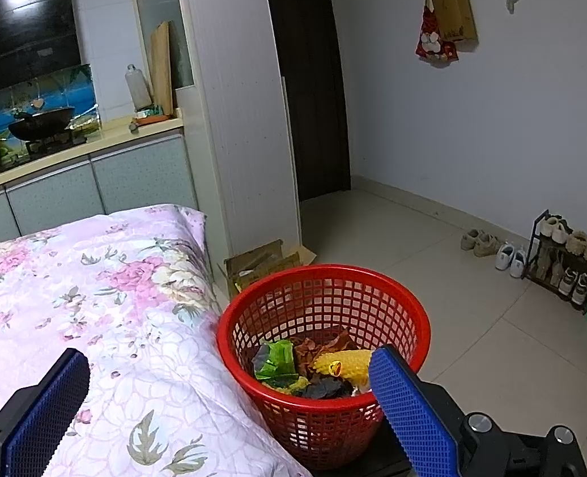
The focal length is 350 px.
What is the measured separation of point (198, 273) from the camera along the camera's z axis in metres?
0.421

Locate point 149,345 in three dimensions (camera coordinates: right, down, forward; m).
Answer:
(-0.125, 0.096, 0.280)

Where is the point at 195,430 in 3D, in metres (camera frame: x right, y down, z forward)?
(-0.062, 0.130, 0.203)

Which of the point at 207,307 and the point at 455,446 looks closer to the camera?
the point at 455,446

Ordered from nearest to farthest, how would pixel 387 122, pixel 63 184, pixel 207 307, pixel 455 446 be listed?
pixel 455 446 → pixel 207 307 → pixel 63 184 → pixel 387 122

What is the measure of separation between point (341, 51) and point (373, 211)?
1.154 m

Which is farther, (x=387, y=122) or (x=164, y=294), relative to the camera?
(x=387, y=122)

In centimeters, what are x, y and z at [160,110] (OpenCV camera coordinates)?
(-52.3, -53.2, 128.6)

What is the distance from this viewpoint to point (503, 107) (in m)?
1.465

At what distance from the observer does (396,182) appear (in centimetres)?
233.3

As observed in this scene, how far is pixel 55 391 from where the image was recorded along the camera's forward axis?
2.60 inches

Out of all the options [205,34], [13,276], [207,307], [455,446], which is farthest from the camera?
[205,34]

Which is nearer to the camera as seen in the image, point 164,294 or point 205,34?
point 164,294

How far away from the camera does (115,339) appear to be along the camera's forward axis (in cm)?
28.6

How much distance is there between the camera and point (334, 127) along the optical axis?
2431mm

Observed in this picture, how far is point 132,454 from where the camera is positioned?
182mm

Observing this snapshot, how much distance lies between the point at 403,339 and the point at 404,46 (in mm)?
2005

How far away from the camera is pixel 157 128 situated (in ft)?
4.016

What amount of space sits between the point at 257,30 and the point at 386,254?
3.934 feet

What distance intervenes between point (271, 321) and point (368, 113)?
2.200 meters

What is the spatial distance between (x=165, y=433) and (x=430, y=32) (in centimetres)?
201.5

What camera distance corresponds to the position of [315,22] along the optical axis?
2069 millimetres

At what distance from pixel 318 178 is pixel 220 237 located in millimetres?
1350
